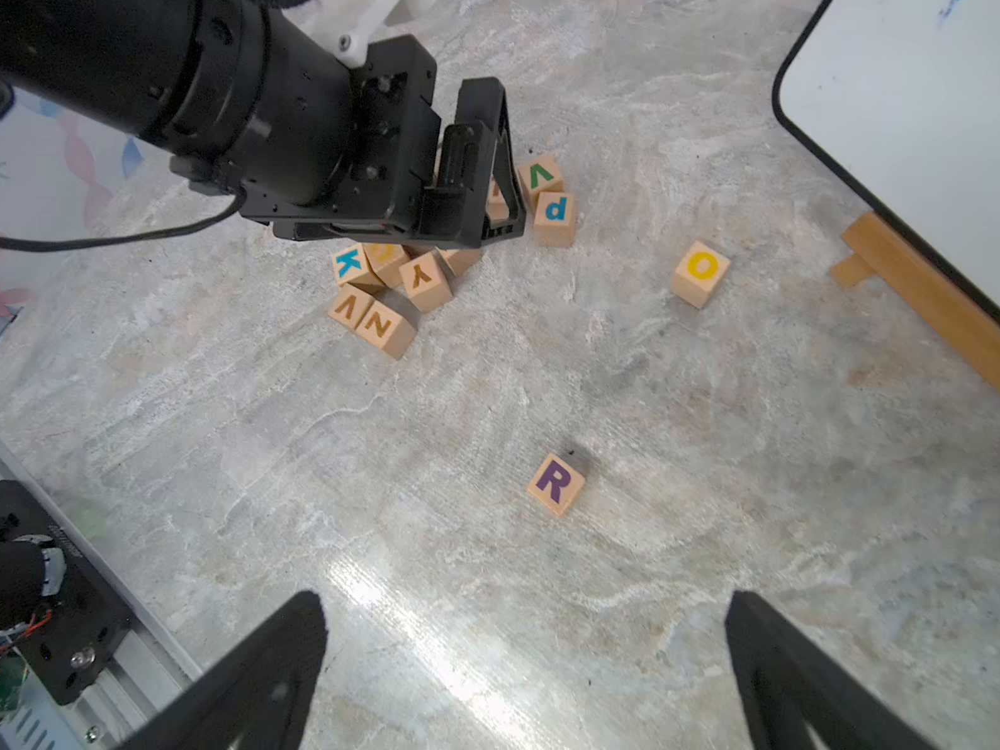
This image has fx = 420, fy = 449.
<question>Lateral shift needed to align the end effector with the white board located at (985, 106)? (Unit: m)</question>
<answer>right: 0.24 m</answer>
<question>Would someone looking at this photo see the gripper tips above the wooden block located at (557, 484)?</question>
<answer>no</answer>
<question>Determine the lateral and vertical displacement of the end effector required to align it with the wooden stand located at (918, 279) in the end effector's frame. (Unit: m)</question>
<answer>right: 0.23 m, up: 0.02 m</answer>
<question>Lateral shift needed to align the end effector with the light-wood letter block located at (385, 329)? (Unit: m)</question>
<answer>left: 0.12 m</answer>
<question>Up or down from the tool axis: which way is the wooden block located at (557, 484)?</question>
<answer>down</answer>
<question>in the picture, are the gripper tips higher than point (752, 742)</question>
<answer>yes</answer>
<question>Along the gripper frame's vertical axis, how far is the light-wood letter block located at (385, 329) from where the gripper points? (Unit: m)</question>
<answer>down: 0.03 m</answer>
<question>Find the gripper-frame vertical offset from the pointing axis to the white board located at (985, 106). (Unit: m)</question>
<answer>up: 0.11 m</answer>
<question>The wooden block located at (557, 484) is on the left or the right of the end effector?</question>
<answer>right</answer>
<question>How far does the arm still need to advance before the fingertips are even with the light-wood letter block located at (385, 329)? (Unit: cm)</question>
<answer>25 cm</answer>
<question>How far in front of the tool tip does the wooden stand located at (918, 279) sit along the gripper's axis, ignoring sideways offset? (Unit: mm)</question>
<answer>189 mm</answer>
